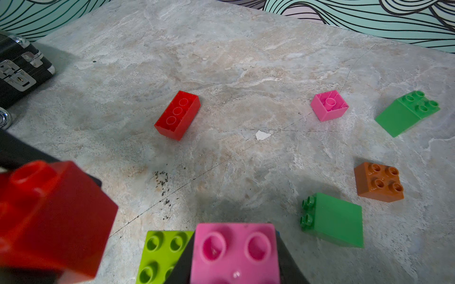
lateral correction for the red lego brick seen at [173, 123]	left
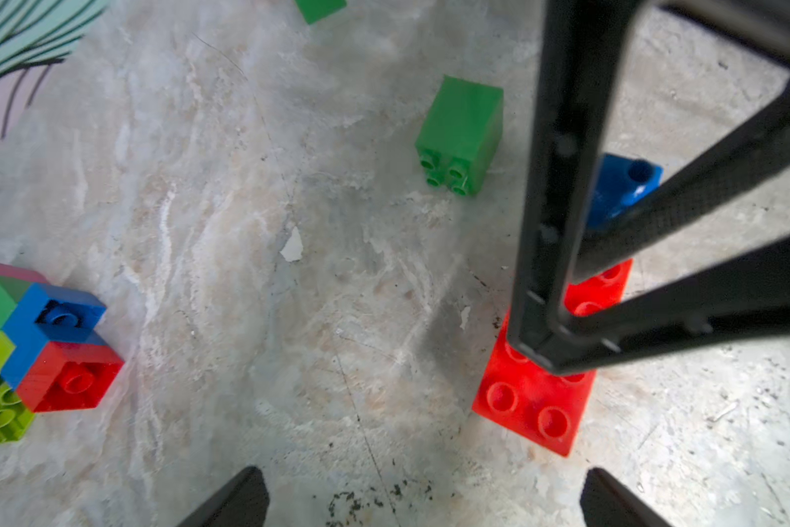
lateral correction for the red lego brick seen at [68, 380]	left
